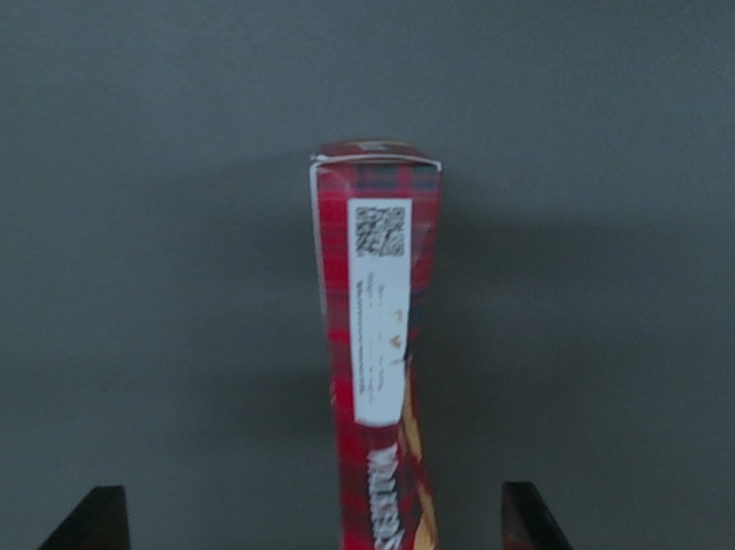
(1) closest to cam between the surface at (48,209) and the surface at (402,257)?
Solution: the surface at (402,257)
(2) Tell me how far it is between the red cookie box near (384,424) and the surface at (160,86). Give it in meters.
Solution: 0.182 m
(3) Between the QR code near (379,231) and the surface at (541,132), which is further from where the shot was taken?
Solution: the surface at (541,132)
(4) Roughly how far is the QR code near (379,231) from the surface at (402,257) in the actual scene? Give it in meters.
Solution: 0.011 m
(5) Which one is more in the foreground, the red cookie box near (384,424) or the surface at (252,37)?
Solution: the red cookie box near (384,424)
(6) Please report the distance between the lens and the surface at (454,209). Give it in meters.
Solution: 0.303 m
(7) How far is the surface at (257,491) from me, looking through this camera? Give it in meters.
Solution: 0.334 m
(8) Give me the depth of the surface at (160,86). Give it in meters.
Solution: 0.284 m
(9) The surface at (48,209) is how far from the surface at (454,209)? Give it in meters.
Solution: 0.189 m
